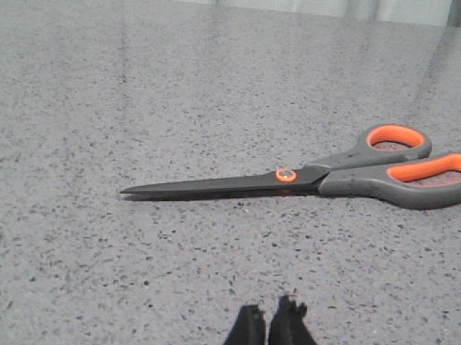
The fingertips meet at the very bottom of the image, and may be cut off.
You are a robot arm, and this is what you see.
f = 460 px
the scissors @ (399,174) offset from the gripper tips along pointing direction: 14.7 centimetres.
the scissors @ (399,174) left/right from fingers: 7.4 centimetres to the right.
